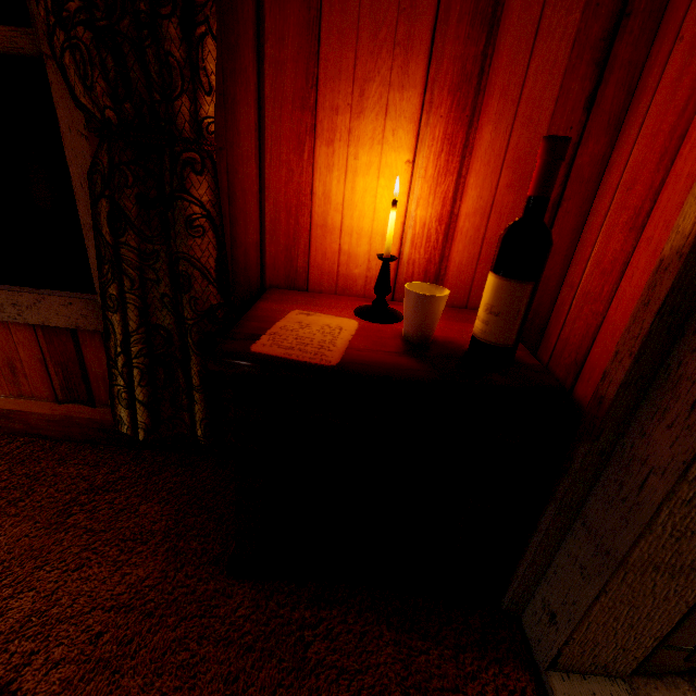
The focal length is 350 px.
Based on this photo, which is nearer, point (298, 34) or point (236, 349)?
point (236, 349)

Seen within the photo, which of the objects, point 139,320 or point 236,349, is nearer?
point 236,349

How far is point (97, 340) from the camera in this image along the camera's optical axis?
1345mm

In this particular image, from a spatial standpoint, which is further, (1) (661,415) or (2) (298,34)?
(2) (298,34)

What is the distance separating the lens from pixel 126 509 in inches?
51.3

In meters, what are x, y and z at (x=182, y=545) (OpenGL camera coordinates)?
(-0.57, -0.68, -1.20)

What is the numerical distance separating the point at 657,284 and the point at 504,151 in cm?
58

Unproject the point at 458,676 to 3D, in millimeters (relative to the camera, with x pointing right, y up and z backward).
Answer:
(302, -900, -952)

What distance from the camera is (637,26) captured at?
88 centimetres

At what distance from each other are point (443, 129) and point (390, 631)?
1.47 m

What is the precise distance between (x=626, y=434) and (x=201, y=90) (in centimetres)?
130

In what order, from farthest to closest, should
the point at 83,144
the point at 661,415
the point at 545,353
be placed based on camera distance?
1. the point at 545,353
2. the point at 83,144
3. the point at 661,415

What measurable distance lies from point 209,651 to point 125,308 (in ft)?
3.33

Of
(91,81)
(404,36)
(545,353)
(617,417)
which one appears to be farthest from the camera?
(545,353)

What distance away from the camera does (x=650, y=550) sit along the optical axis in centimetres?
73

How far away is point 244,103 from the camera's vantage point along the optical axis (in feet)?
3.26

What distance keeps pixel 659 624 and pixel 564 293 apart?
91 centimetres

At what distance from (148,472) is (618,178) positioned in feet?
6.37

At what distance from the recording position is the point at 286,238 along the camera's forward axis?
45.2 inches

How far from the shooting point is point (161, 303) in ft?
3.64

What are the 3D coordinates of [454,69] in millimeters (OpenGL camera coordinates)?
(286, 752, -938)

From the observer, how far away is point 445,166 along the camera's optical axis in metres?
1.04

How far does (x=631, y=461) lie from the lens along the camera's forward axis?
2.46 feet
